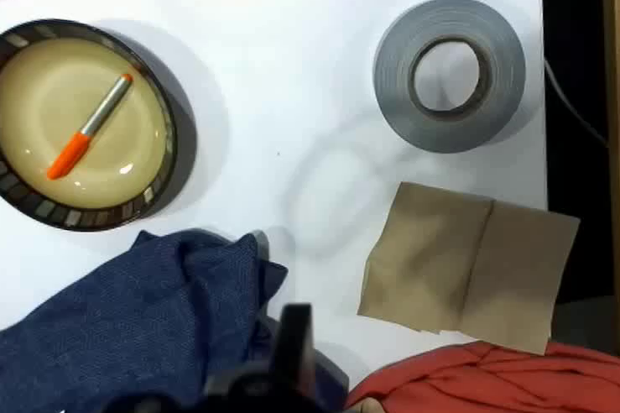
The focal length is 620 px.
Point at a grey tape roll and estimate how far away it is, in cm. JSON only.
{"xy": [450, 75], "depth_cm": 64.8}
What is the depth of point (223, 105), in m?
0.640
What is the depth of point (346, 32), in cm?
62.1
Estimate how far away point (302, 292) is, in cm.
73.0
